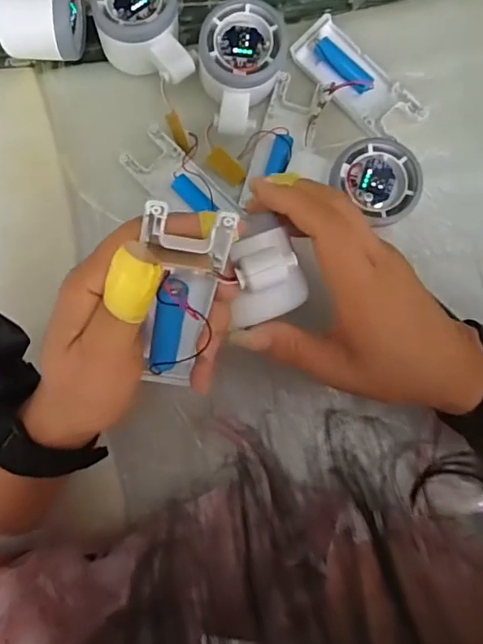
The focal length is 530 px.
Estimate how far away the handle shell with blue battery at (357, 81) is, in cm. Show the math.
Edges: (319, 17), (421, 119)
Actual size ≈ 10.6 cm
Apparent size = √((421 − 319)² + (119 − 17)²) = 144 px
Distance = focal length × actual size / apparent size = 530 × 10.6 / 144 = 39.0 cm
